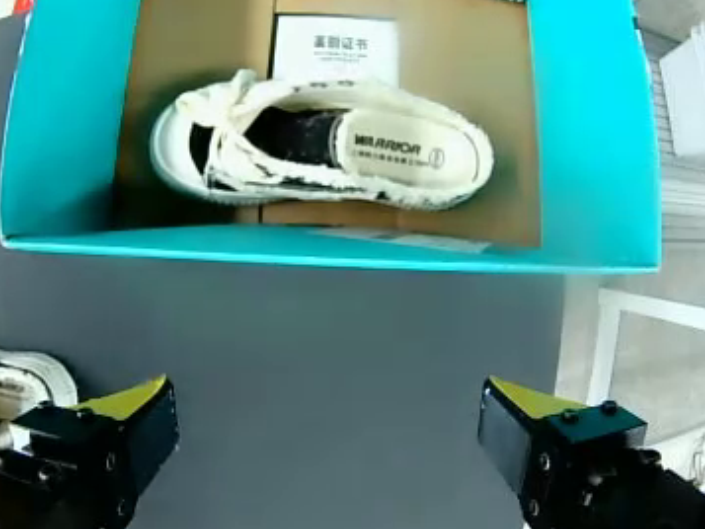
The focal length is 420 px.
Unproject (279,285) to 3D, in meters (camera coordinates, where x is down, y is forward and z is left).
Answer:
(0.017, 0.345, 0.061)

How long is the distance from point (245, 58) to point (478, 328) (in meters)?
0.316

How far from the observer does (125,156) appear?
1.056ft

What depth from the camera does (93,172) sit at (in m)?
0.283

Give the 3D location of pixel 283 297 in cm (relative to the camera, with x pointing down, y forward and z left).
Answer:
(2.7, 34.6, 5.8)

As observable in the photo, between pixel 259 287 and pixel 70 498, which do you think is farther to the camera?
pixel 259 287

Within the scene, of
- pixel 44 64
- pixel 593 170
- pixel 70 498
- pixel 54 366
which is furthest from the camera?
pixel 54 366

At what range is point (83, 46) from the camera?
0.775 feet

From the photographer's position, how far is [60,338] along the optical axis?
0.336 metres

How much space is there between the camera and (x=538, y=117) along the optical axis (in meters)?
0.340

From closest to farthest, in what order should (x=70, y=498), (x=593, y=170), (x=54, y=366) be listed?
(x=70, y=498) → (x=593, y=170) → (x=54, y=366)

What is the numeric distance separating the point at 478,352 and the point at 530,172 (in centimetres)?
16.7

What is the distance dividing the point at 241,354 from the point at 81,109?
24.3 cm

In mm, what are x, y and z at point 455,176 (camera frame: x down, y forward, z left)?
(-65, 302, -77)

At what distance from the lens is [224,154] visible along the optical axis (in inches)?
10.00

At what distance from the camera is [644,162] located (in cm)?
21.0

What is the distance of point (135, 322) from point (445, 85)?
1.144 ft

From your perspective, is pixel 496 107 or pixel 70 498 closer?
pixel 70 498

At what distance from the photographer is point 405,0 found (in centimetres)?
32.8

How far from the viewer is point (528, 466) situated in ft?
0.275

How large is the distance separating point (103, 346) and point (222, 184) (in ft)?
0.670

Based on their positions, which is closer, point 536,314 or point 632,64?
point 632,64

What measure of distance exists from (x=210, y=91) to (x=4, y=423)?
39.2 centimetres
